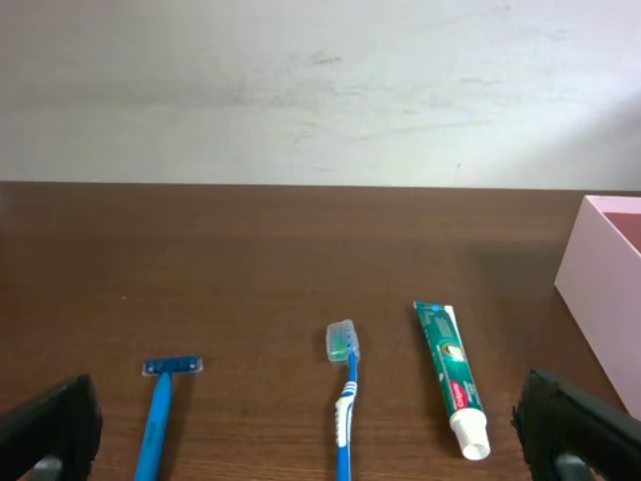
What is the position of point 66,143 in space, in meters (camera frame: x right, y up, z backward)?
(-0.376, 0.143, -0.630)

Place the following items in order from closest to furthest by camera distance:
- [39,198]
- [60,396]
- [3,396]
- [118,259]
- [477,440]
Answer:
1. [60,396]
2. [477,440]
3. [3,396]
4. [118,259]
5. [39,198]

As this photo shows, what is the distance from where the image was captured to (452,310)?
0.37m

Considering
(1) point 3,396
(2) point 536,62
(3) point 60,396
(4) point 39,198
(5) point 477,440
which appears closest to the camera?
(3) point 60,396

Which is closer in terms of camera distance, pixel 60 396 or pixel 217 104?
pixel 60 396

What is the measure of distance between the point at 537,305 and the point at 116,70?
1.889 ft

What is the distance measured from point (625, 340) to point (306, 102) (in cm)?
44.0

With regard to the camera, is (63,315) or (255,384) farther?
(63,315)

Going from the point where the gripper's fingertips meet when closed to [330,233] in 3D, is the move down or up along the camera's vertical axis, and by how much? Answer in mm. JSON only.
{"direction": "up", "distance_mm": 43}

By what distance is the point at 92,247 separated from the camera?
0.48m

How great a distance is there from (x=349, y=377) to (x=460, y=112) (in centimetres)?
40.9

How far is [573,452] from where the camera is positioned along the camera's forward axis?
78 millimetres

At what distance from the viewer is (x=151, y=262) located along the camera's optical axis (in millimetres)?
454

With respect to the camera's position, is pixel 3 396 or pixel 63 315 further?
pixel 63 315

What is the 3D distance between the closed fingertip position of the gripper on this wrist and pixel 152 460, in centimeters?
20.3

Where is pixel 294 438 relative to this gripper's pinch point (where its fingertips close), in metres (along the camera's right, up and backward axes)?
(-0.014, -0.092, -0.178)

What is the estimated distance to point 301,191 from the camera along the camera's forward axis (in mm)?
612

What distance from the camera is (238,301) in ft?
1.30

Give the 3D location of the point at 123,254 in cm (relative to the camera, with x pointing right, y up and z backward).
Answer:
(-21.5, -1.5, -46.8)

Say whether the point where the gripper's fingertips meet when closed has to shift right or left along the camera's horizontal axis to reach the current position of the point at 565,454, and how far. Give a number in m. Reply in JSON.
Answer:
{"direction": "right", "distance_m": 0.048}

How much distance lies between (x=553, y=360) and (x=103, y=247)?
454 mm

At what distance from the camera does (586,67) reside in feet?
1.74

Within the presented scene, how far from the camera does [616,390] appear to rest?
0.996ft

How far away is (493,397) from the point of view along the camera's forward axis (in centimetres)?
30.0

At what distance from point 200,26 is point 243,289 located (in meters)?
0.35

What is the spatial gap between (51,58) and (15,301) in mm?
354

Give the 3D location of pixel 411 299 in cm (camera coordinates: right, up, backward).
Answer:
(8.3, -5.4, -39.6)
